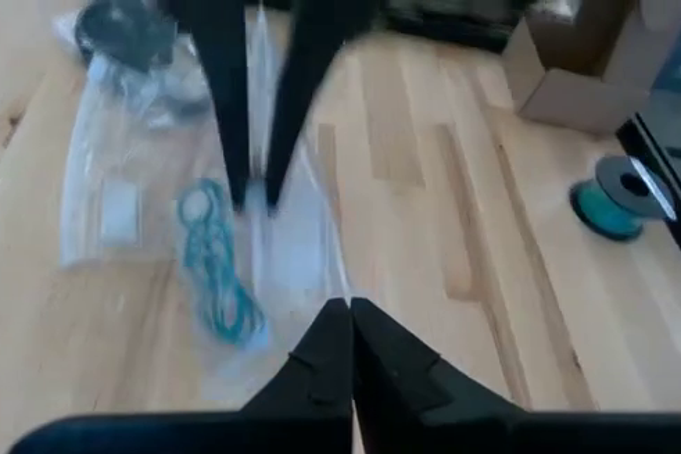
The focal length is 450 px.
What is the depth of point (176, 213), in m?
0.300
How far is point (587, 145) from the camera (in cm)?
44.0
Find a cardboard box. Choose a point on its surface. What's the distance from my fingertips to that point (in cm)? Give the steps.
Where the fingertips would meet: at (354, 325), depth ≈ 10.9 cm
Cardboard box: at (563, 97), depth ≈ 42.2 cm
Ahead = object depth − fingertip depth = 42.2 − 10.9 = 31.3 cm
Right of the fingertips ≈ 22.8 cm
Down from the fingertips ≈ -16.0 cm
Total distance = √(ahead² + right² + down²) = √(31.3² + 22.8² + (-16.0)²) = 41.9 cm
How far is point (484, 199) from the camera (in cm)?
36.9
